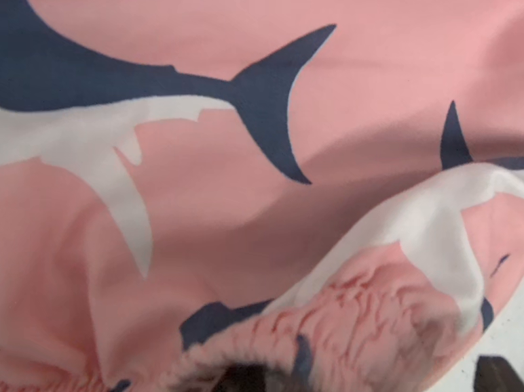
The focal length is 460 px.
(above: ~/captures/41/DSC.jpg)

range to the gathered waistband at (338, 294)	9 cm
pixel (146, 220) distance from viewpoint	11 cm
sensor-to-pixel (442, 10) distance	12 cm
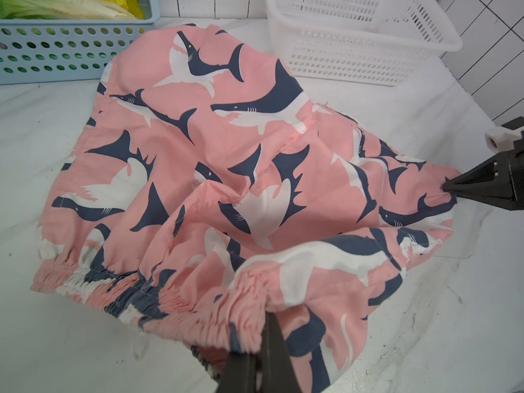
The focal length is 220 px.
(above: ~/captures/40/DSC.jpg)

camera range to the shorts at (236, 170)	21 cm
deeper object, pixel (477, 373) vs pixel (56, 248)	pixel (477, 373)
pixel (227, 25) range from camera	43 cm
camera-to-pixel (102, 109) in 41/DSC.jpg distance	10 cm
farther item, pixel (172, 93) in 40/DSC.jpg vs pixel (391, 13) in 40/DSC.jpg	pixel (391, 13) in 40/DSC.jpg
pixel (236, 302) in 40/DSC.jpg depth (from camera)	8 cm
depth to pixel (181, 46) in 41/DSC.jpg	11 cm
